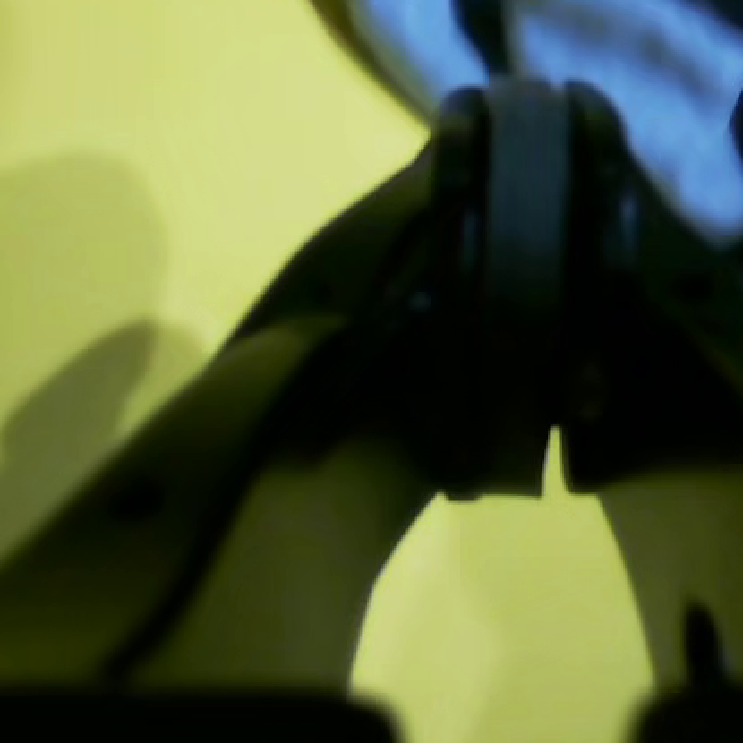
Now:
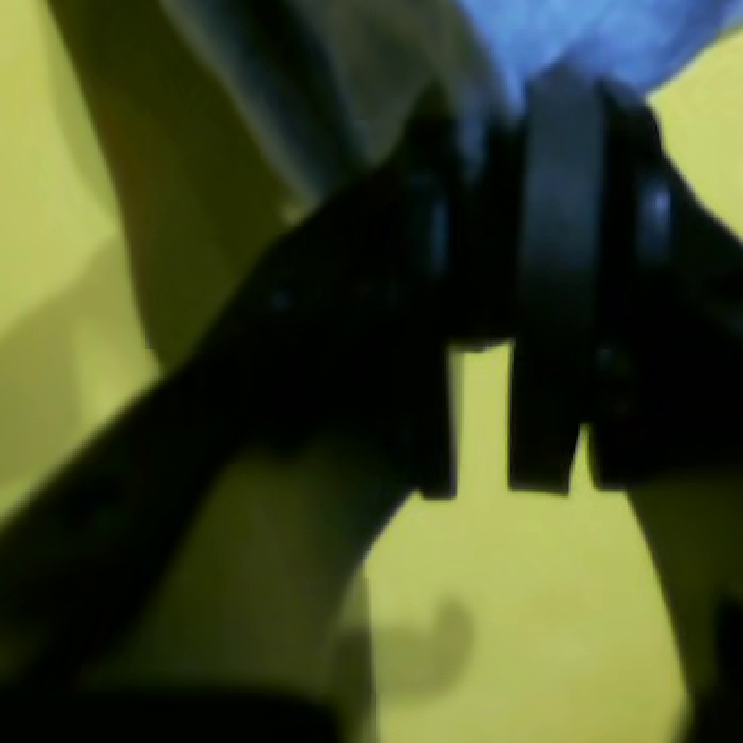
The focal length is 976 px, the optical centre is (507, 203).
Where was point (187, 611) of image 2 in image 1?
on the gripper
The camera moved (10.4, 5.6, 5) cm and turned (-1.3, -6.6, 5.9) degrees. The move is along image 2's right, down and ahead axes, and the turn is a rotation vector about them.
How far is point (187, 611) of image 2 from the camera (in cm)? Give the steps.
In image 1: it moves with the camera, so can't triangulate
Estimated depth ≈ 5.7 cm
